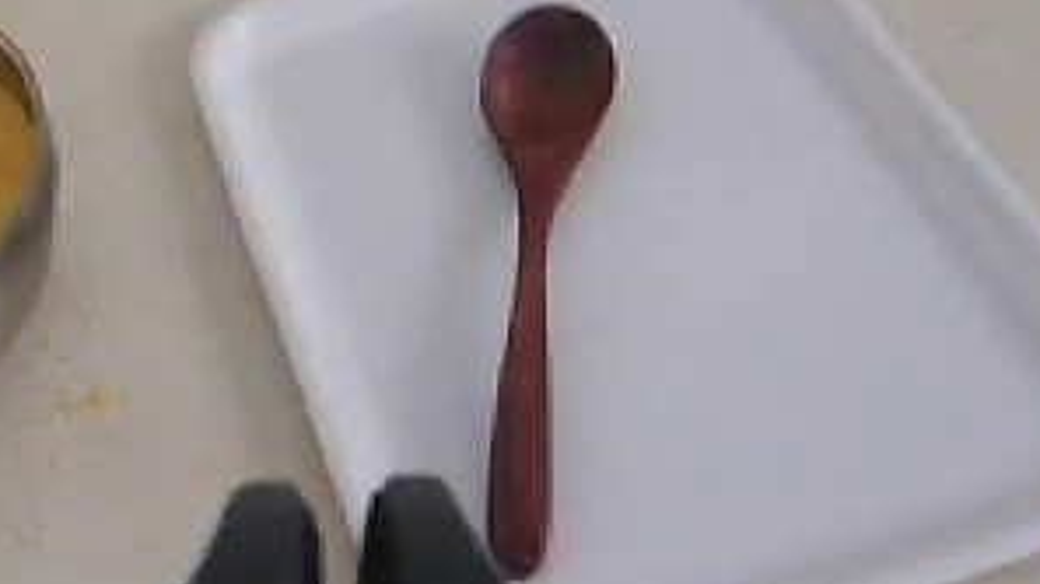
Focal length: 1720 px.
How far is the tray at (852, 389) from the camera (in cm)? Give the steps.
Physical span ≈ 19.4 cm
Opposite edges: (305, 398), (981, 154)
Span in the image = √((981 - 305)² + (398 - 154)²) = 719 px
Distance = focal length · physical span / span in the image = 1720 · 19.4 / 719 = 46.4 cm
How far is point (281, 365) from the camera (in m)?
0.470
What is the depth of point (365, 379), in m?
0.460
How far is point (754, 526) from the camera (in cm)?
41.5
